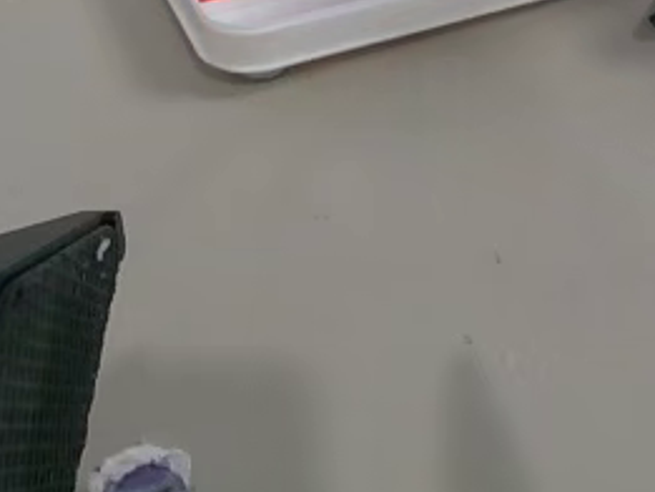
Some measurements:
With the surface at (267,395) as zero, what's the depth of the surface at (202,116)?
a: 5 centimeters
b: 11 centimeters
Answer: a: 5 centimeters
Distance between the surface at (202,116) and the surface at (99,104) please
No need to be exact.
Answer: 3 centimeters.
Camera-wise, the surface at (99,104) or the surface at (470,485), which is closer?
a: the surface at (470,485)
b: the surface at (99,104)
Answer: a: the surface at (470,485)
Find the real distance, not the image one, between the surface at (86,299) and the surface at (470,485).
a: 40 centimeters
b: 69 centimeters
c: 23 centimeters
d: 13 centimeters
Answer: d: 13 centimeters
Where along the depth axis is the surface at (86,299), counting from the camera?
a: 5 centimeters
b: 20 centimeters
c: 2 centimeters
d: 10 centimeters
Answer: d: 10 centimeters
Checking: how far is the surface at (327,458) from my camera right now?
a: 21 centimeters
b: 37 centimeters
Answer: a: 21 centimeters
